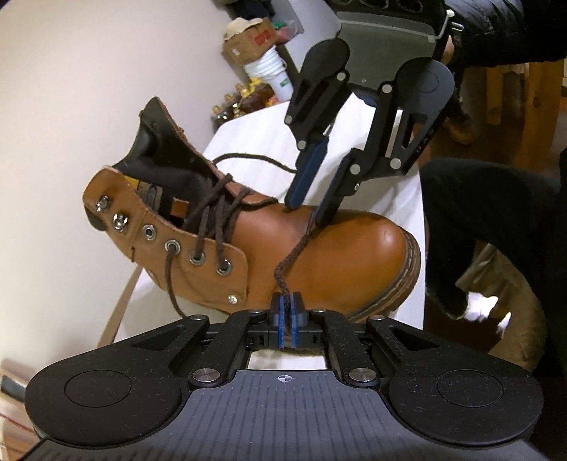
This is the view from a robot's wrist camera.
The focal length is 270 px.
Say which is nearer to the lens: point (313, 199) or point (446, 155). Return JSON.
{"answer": "point (313, 199)"}
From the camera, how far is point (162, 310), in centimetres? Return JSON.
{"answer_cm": 29.6}
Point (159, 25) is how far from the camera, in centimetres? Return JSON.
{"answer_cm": 121.0}
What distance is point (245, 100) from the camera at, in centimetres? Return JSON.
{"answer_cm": 167.0}
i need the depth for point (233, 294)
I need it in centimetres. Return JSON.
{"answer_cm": 19.6}
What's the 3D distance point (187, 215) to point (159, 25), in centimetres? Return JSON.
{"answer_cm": 186.0}
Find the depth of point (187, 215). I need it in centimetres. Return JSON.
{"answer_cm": 20.2}
